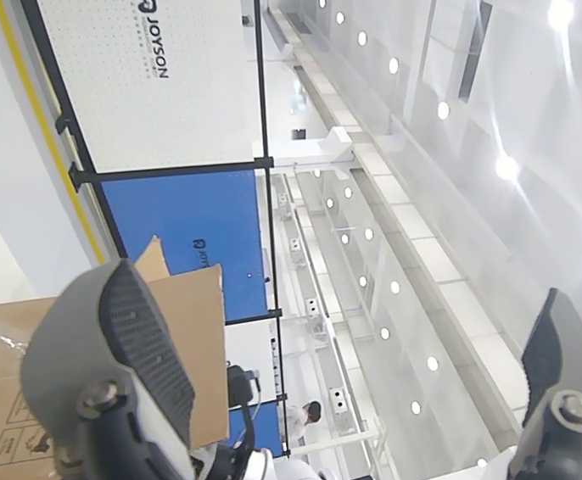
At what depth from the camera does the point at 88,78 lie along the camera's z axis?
90.42 inches

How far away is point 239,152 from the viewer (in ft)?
8.864

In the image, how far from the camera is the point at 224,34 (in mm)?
2275

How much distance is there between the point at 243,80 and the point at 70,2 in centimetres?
87.5

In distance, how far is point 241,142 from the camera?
2.663 m

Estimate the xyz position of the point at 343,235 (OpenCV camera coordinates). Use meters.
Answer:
(0.977, -0.088, 7.495)

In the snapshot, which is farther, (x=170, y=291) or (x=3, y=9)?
(x=3, y=9)

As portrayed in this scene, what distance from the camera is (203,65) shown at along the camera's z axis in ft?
7.708

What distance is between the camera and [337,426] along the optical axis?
226.36 inches

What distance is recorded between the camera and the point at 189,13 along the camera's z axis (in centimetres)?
218.3

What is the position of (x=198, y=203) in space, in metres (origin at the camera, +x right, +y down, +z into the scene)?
(-0.621, -0.248, 2.871)

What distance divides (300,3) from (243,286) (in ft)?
24.971

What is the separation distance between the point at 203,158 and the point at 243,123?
1.109 ft

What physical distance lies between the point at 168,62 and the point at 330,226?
5.537 meters

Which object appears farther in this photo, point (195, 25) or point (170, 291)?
point (195, 25)

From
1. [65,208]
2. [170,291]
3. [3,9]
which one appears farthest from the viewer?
[65,208]

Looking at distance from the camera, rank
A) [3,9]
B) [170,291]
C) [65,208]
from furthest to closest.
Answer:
[65,208], [3,9], [170,291]

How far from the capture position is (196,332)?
36.5 cm

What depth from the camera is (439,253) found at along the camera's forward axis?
5149 millimetres

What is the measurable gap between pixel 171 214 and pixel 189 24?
3.886ft

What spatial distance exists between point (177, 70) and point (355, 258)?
212.57 inches

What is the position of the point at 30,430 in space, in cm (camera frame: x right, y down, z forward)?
(-18.2, 13.3, 29.0)
